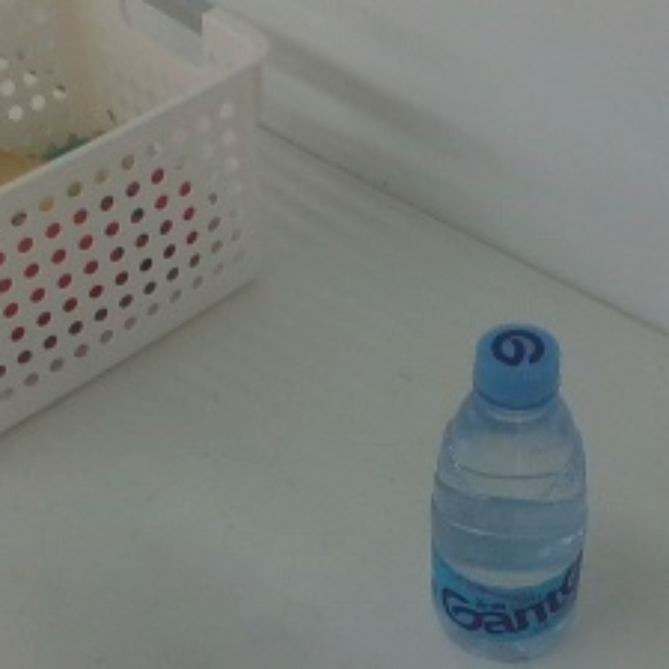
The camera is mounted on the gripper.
Please check if the bottle's width goes beyond 4 centimetres. Return JSON.
Answer:
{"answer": true}
